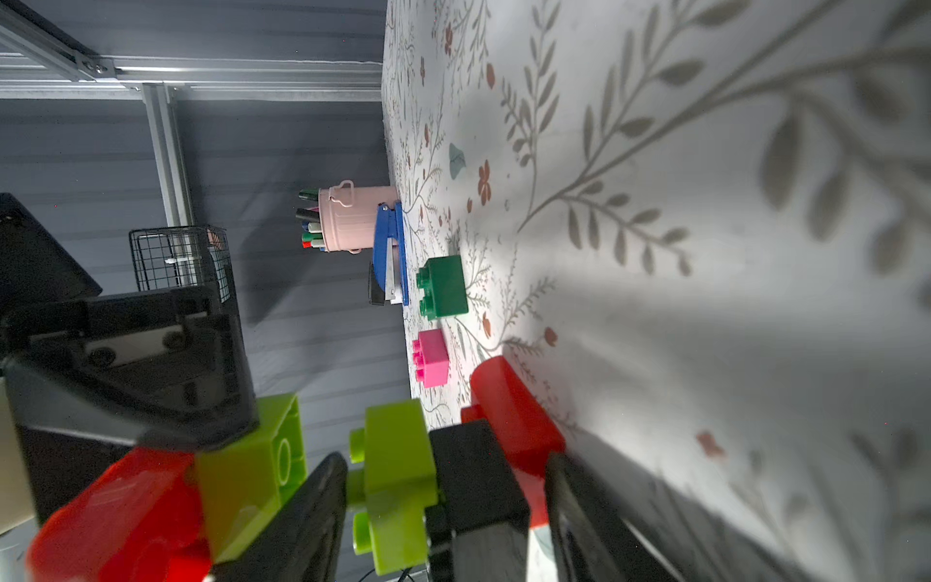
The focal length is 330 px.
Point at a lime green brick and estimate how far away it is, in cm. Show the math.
Position in the image: (395, 540)
Opposite edges: (347, 493), (436, 481)
Size in the image = sqrt((436 - 347)^2 + (493 - 481)^2) = 90 px
Actual size: about 2.4 cm
Depth = focal length * actual size / size in the image = 330 * 2.4 / 90 = 8.8 cm
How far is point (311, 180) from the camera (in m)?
0.624
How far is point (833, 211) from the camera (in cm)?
3.5
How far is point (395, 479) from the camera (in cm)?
8.2
